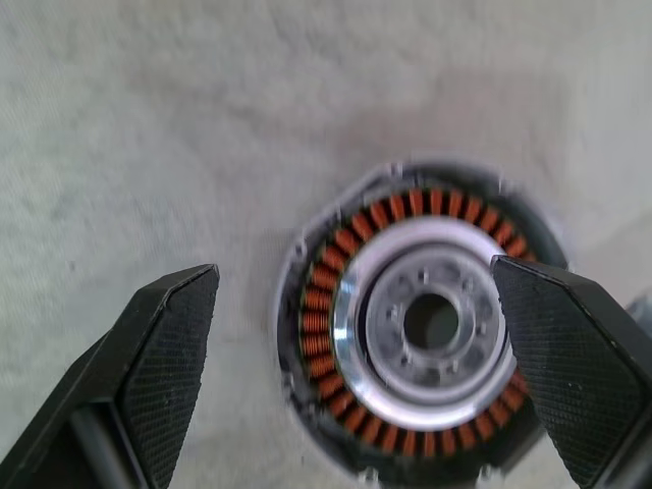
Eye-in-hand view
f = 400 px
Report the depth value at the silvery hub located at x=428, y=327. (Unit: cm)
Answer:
12.6 centimeters
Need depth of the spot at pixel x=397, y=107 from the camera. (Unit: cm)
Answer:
14.6 centimeters
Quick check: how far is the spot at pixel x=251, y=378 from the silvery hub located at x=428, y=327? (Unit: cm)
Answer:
5.8 centimeters
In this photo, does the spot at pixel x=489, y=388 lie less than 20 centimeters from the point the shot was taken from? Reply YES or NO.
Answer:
YES
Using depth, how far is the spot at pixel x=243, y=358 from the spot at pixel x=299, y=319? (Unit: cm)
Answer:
2.3 centimeters
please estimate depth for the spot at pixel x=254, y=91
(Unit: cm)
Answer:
13.6 centimeters
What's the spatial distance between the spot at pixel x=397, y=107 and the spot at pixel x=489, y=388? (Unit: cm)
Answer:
10.0 centimeters
